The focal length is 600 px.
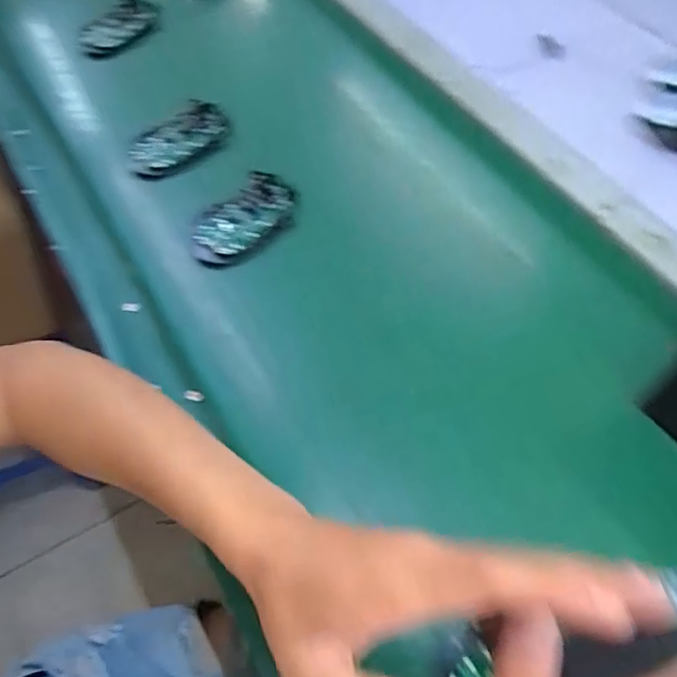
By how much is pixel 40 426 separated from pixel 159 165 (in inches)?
13.41

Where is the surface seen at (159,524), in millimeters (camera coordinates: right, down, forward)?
(-342, 356, 1122)

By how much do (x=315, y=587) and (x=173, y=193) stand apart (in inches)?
18.35

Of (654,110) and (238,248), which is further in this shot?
(654,110)

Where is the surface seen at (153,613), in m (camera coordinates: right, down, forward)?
(-0.171, 0.253, 0.538)

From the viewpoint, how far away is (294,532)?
0.28m

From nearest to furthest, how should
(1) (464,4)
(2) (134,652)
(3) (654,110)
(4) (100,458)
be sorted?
(4) (100,458)
(2) (134,652)
(3) (654,110)
(1) (464,4)

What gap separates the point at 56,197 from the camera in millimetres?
582

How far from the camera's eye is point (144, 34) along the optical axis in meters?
0.75

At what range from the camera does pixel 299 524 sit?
0.928 feet

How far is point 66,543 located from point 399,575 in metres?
1.07

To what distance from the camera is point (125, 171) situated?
597mm

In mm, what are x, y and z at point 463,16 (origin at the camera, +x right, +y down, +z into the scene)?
(217, -564, 1074)

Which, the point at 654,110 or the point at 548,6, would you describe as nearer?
the point at 654,110

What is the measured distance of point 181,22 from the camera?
2.492 feet

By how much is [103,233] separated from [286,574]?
0.43 m

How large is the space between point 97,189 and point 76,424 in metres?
0.32

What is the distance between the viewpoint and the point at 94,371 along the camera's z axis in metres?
0.37

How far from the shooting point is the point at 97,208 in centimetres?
58.5

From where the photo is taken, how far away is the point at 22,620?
1.05 meters

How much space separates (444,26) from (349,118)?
0.52 m

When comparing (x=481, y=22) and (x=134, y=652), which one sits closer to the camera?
(x=134, y=652)

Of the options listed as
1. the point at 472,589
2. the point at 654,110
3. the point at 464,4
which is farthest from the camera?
the point at 464,4
